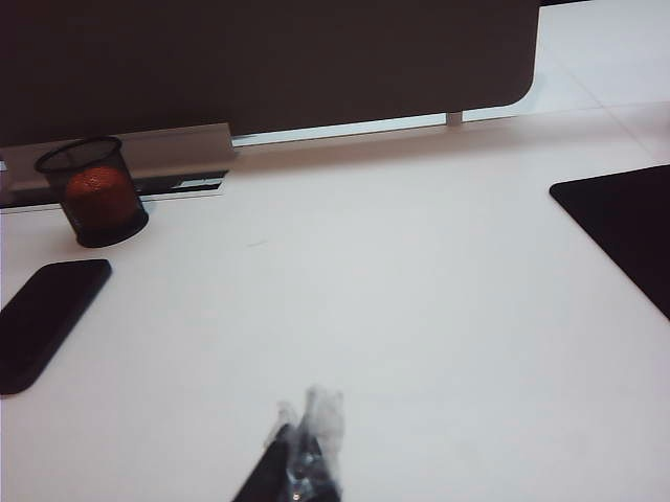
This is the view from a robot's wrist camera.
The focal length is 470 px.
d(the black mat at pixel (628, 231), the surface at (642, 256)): 38 mm
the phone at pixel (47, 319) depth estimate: 432 mm
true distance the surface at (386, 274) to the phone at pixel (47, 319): 309 mm
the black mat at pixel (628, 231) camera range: 429 mm
